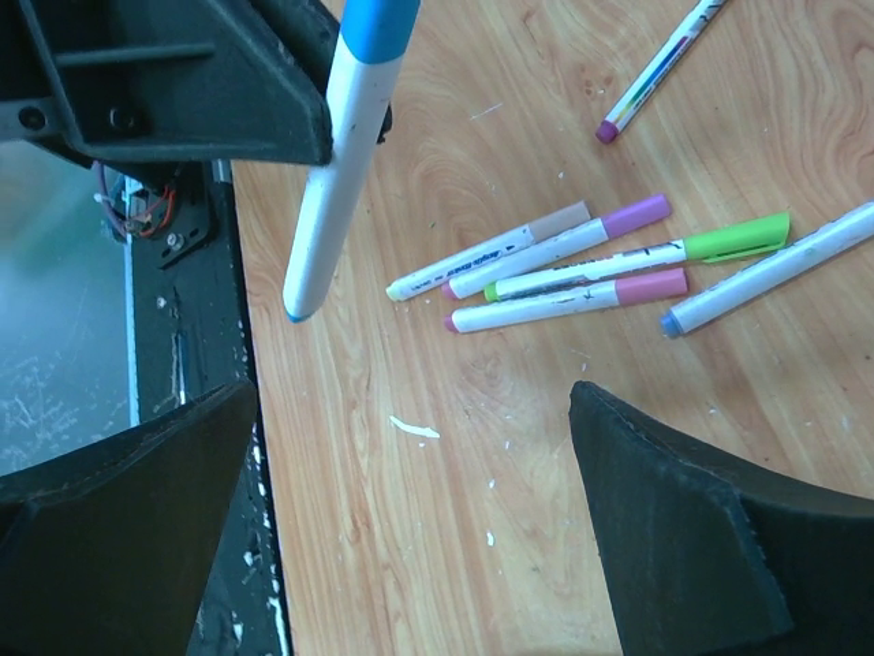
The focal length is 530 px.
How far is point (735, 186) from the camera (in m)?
0.245
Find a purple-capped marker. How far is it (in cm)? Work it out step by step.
Location: (650, 211)
Opposite edges: (444, 292), (668, 203)
Size in the image = √((668 - 444)² + (292 - 203)²) = 241 px
True size ≈ 12.1 cm
Distance = focal length · true size / size in the image = 530 · 12.1 / 241 = 26.6 cm
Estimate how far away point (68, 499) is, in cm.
7.4
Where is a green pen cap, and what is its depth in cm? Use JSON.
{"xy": [759, 235], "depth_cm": 22.7}
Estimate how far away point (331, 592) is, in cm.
29.8
